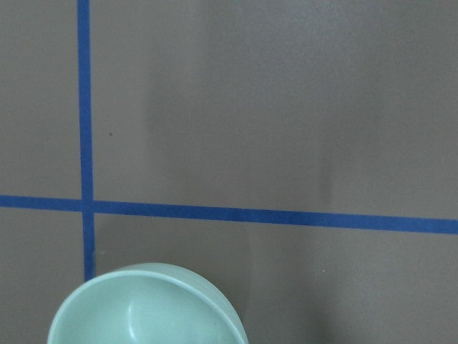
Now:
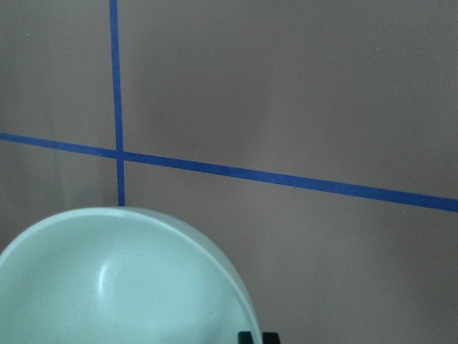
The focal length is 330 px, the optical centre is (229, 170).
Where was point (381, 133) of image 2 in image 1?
out of view
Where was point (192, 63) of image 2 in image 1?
out of view
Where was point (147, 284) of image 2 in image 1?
out of view
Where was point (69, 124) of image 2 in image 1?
out of view
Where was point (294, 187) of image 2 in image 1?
out of view
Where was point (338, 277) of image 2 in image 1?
out of view
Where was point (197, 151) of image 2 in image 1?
out of view
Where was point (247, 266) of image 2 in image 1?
out of view
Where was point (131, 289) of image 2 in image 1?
out of view
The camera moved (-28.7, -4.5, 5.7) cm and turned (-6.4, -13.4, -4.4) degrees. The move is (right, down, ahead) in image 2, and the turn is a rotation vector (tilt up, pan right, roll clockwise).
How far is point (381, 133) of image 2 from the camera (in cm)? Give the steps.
In image 1: out of view, so can't triangulate
Depth by eye ≈ 26.2 cm
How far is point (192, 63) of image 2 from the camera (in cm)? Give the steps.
In image 1: out of view, so can't triangulate
Depth by eye ≈ 31.6 cm
